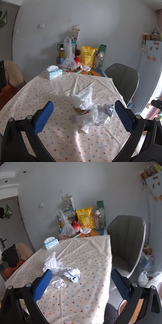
**Quick check: how far is the table at (x=46, y=90) from the trash at (x=88, y=107)?**
approximately 29.7cm

**At what distance from the camera does the table at (x=46, y=90) appear?**
approximately 45.4cm

**Please report the distance between the lens and the trash at (x=88, y=107).**
approximately 30.7cm

**From where the camera is, is the spot at pixel (x=110, y=126) the more distant one compared to the spot at pixel (x=24, y=40)?**
no

